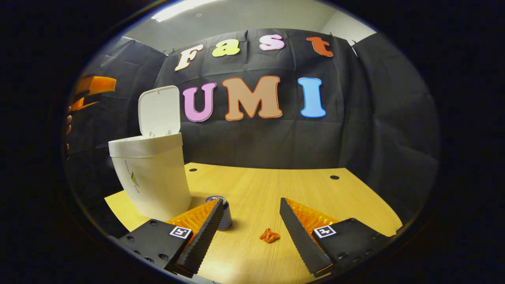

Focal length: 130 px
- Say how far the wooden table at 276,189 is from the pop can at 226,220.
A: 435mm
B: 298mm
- B
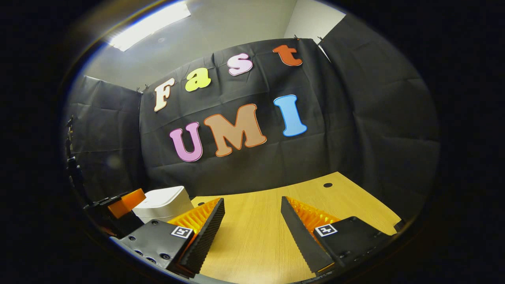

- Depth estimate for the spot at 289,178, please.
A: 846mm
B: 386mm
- A
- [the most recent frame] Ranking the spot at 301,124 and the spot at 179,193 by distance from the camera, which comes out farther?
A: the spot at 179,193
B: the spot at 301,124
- B
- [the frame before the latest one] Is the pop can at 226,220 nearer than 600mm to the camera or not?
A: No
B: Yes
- B
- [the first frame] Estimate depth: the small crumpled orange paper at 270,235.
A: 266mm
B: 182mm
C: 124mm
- A
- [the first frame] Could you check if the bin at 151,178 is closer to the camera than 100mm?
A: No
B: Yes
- A
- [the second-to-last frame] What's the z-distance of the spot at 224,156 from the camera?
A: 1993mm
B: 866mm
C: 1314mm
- B
